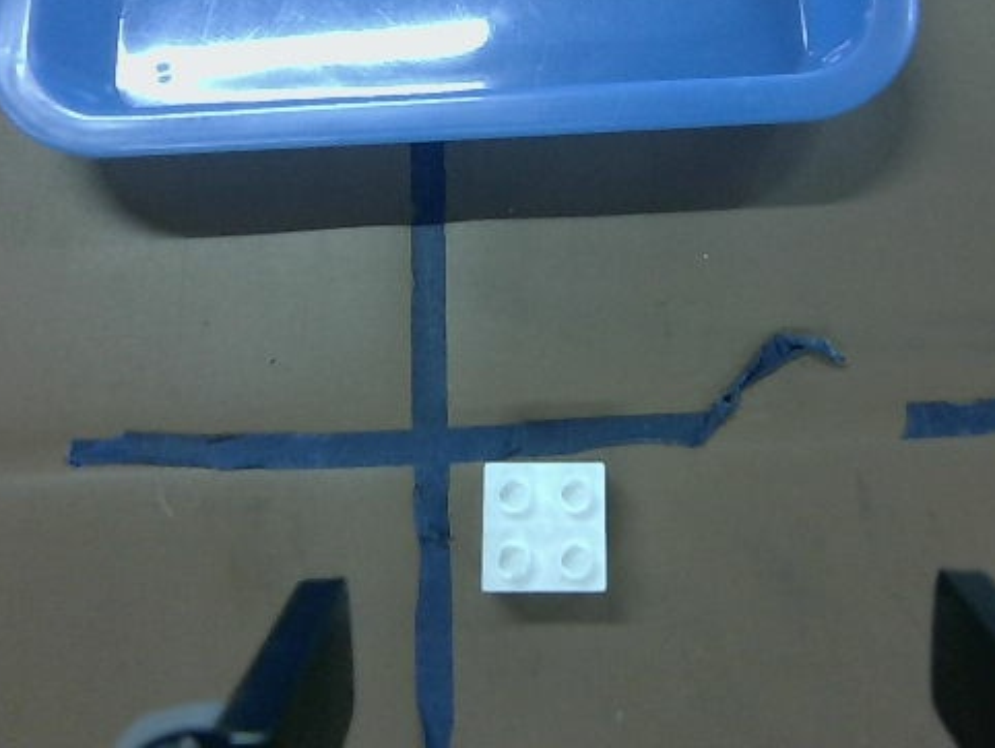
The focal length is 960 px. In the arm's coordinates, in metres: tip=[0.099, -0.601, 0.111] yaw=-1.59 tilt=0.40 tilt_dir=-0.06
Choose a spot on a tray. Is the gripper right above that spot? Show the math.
Tray: at (438, 120)
Where the gripper would land: (610, 579)
Gap right in the image ~ -0.042 m
Gap up in the image ~ 0.119 m
Image right, in the arm's axes = (cos(yaw), sin(yaw)) = (cos(-1.59), sin(-1.59)) = (-0.019, -1.000)
Image up, in the arm's axes = (-sin(yaw), cos(yaw)) = (1.000, -0.019)
Move = gap right * image right + gap up * image up = -0.042 * (-0.019, -1.000) + 0.119 * (1.000, -0.019) = (0.120, 0.040) m
Target = tip + move = (0.099, -0.601) + (0.120, 0.040) = (0.219, -0.561) m
Length of the move = sqrt(0.120**2 + 0.040**2) = 0.126 m
Lined up (within 0.02 m)? 0.126 >= 0.02, so no
